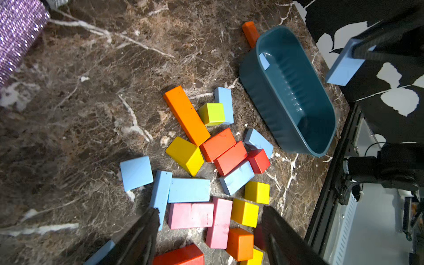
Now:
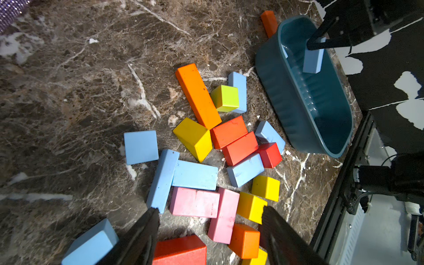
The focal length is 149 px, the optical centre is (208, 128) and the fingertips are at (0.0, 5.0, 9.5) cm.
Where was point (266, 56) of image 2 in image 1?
[248, 68]
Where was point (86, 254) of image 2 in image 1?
out of view
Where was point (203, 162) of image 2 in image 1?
[196, 175]
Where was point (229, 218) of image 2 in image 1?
[224, 225]
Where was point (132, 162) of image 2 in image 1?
[129, 188]
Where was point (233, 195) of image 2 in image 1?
[226, 204]
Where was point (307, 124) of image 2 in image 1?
[290, 129]
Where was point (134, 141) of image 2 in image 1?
[129, 168]
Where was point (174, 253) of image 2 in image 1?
[176, 263]
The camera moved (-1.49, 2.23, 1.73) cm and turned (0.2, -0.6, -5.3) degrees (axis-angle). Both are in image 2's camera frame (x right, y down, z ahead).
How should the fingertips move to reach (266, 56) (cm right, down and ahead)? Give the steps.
Same point in image 1: (248, 68)
Lens distortion: small
With the camera's turn undone = (248, 68) rotated by (-0.2, 0.6, 5.3) degrees = (255, 72)
Parallax in y = 72 - 56 = 16 px
Pixels from centre = 72 - 128 = -56 px
Depth = (focal length · move down - pixels from centre · move ahead) / parallax = (149 · 2.23 - (-56) · 1.73) / 16 = (332.27 - (-96.88)) / 16 = 429.15 / 16 = 26.8 cm
Right of the camera ≈ 10.5 cm
Down from the camera ≈ -12.2 cm
From the fingertips = (right, down, depth) - fingertips = (10.5, -12.2, 26.8) - (0.0, 5.0, 9.5) = (10.5, -17.2, 17.3) cm
Is that point where the fingertips would close? no
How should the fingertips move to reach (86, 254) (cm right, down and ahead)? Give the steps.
Same point in image 1: out of view, so can't triangulate
Estimated depth ≈ 11.7 cm
Right of the camera ≈ -9.6 cm
Down from the camera ≈ 9.3 cm
From the fingertips = (right, down, depth) - fingertips = (-9.6, 9.3, 11.7) - (0.0, 5.0, 9.5) = (-9.6, 4.3, 2.2) cm
Is that point where the fingertips would close? no
